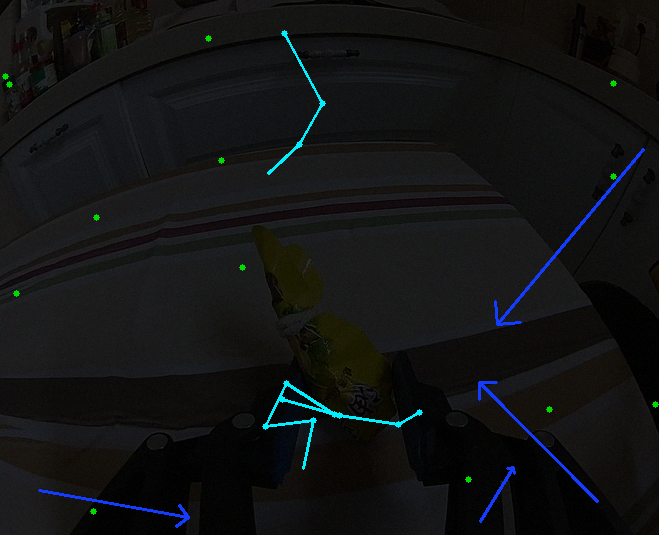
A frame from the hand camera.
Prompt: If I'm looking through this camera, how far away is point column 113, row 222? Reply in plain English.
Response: From where the picture was taken, point column 113, row 222 is about 8.8 inches away.

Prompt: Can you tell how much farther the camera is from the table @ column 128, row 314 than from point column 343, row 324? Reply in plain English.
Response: Relative to the camera, the table @ column 128, row 314 is deeper than point column 343, row 324 by 1.8 inches.

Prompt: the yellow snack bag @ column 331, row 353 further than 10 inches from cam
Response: no

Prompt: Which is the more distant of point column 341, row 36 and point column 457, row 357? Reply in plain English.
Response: Between point column 341, row 36 and point column 457, row 357, the object deeper in the scene is point column 341, row 36.

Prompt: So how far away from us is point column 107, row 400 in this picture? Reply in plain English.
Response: The depth of point column 107, row 400 is 4.5 inches.

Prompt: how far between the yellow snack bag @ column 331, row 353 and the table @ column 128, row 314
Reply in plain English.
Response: As the crow flies, the yellow snack bag @ column 331, row 353 to the table @ column 128, row 314 is 5.4 inches.

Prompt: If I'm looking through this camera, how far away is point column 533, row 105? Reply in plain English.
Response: From the viewpoint of this photo, point column 533, row 105 is 17.9 inches away.

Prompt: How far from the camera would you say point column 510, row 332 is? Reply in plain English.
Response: Point column 510, row 332 has a depth from the camera of 5.4 inches.

